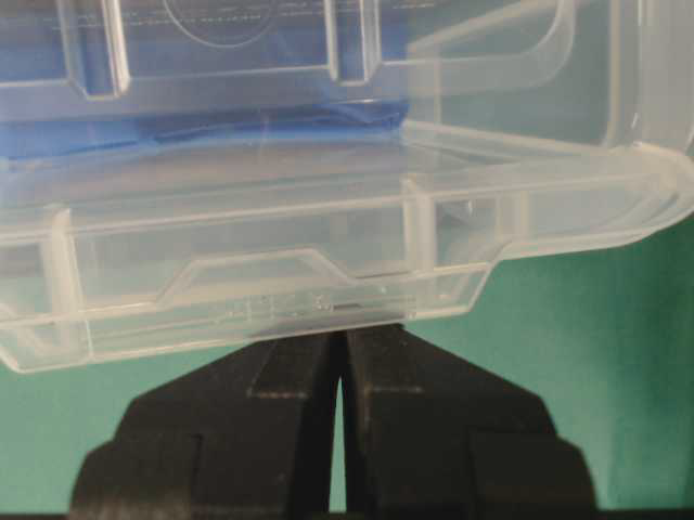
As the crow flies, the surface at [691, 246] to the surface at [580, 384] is 77 mm.
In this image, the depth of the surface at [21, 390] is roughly 277 mm.
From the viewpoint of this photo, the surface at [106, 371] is 278 mm away.
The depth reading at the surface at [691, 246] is 306 mm.
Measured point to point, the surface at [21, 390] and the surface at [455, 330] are 179 mm apart.
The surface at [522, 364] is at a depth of 310 mm.
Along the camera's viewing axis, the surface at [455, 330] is 303 mm out.
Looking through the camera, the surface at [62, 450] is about 285 mm away.
